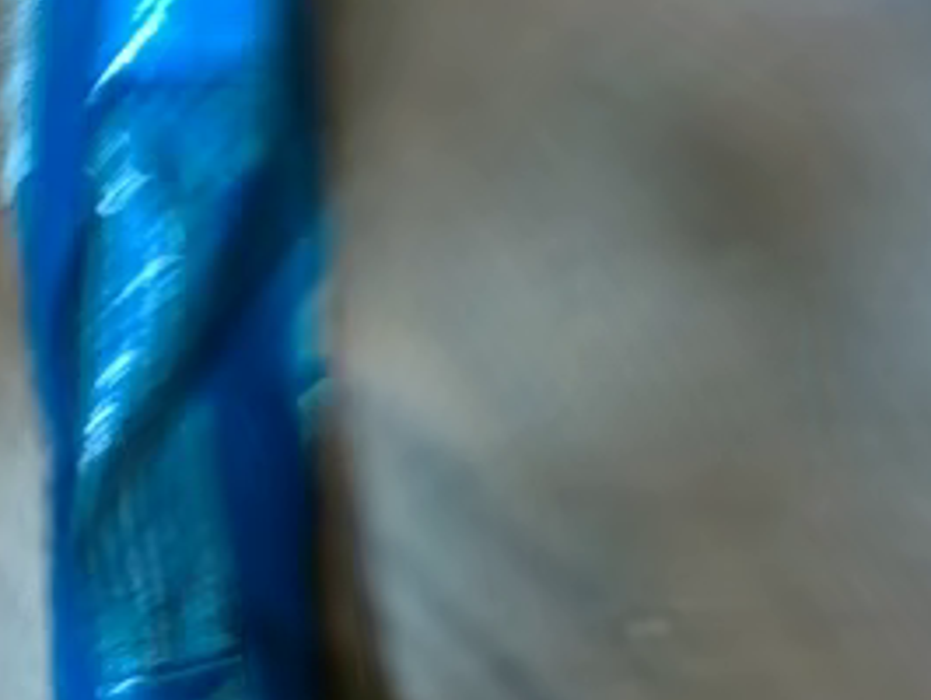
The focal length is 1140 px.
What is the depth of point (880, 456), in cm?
16.9
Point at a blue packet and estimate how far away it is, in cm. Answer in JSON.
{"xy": [173, 351], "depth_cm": 17.2}
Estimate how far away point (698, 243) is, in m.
0.173
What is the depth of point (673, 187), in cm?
17.3
